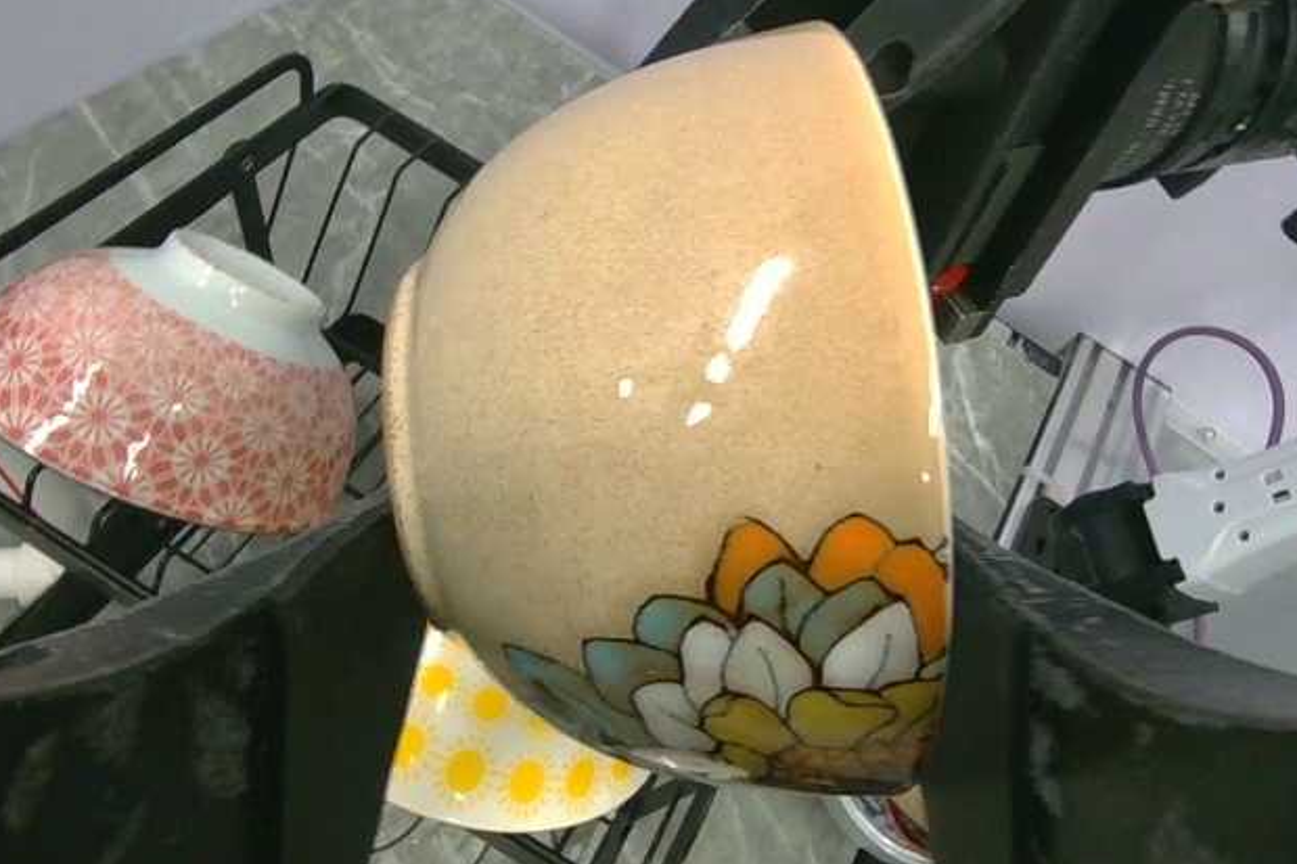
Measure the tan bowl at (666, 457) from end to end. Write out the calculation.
Physical span ≈ 8.7 cm
Endpoints: (637, 72), (690, 775)
Span in pixels = √((690 − 637)² + (775 − 72)²) = 705 px
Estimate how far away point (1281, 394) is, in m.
0.735
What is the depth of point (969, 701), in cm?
9.4
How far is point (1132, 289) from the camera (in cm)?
74.6
